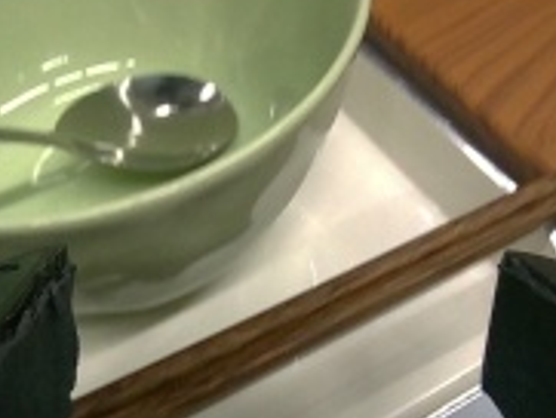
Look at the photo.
(1) Which is at a greater distance from the camera, the spot at x=493, y=413 or the spot at x=376, y=81? Answer in a sentence.
Solution: Of the spot at x=493, y=413 and the spot at x=376, y=81, the one sitting further away is the spot at x=376, y=81.
(2) How far is the spot at x=198, y=75 from me, looking through this camera? Use centimeters. Answer in a sentence.
Solution: The estimated depth of the spot at x=198, y=75 from the camera is 19.6 cm.
(3) What's the 3D distance the spot at x=195, y=376 to the spot at x=493, y=413? Use centimeters. Answer in a sentence.
Solution: As the crow flies, the spot at x=195, y=376 to the spot at x=493, y=413 is 7.0 cm.
(4) How far away from the viewer does the spot at x=195, y=376 sit? Use centimeters. Answer in a sentence.
Solution: From the viewpoint of this photo, the spot at x=195, y=376 is 12.5 cm away.
